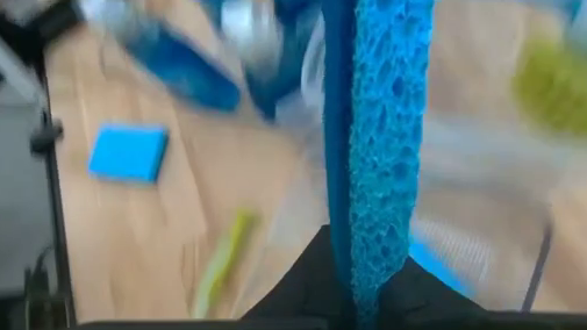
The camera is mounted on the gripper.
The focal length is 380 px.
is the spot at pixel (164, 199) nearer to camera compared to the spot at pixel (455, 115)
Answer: no
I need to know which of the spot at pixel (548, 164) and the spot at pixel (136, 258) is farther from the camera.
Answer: Of the spot at pixel (548, 164) and the spot at pixel (136, 258), the camera is farther from the spot at pixel (136, 258).
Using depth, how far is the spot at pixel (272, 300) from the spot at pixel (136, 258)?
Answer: distance from the spot at pixel (272, 300) to the spot at pixel (136, 258) is roughly 40.7 centimetres
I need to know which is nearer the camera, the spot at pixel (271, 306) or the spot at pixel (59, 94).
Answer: In the comparison between the spot at pixel (271, 306) and the spot at pixel (59, 94), the closer to the camera is the spot at pixel (271, 306).
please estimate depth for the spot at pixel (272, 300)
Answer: The scene depth at the spot at pixel (272, 300) is 6.3 centimetres.
